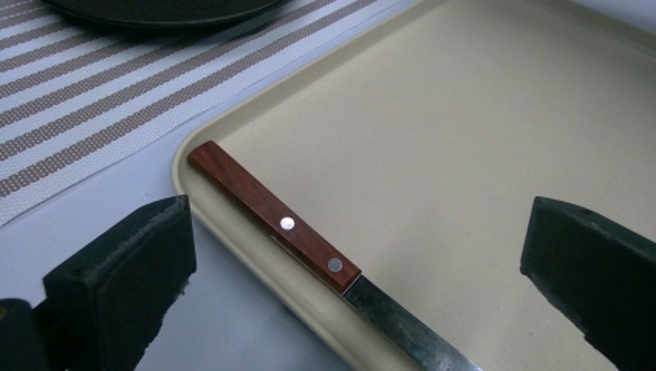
Prompt: To reach the wooden handle at pixel (304, 243), which vertical direction in the picture must the tray at pixel (478, 110) travel?
Response: Down.

Prompt: Which is it in the photo: is the wooden handle at pixel (304, 243) to the left or to the right of the tray at pixel (478, 110)?
Response: Left.

Prompt: Which horizontal direction in the frame leads the wooden handle at pixel (304, 243) to the knife at pixel (423, 343)?
Response: Right.

